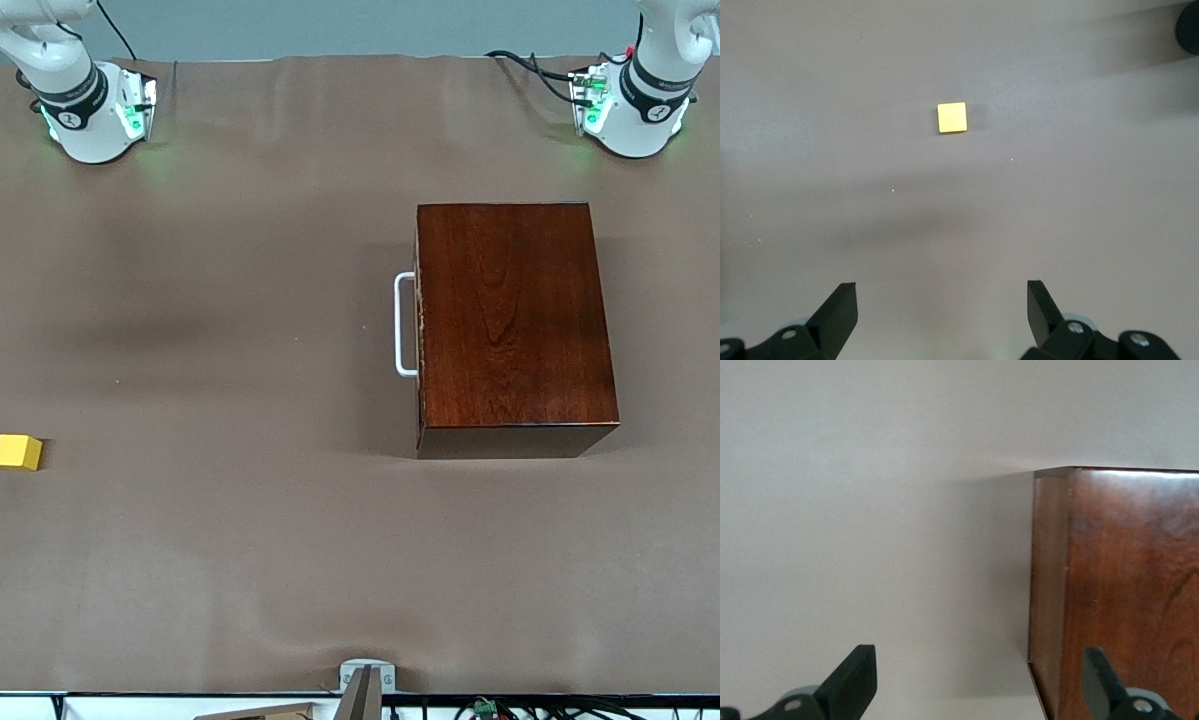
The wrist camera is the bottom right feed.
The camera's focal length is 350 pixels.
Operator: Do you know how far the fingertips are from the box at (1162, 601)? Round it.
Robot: 32 cm
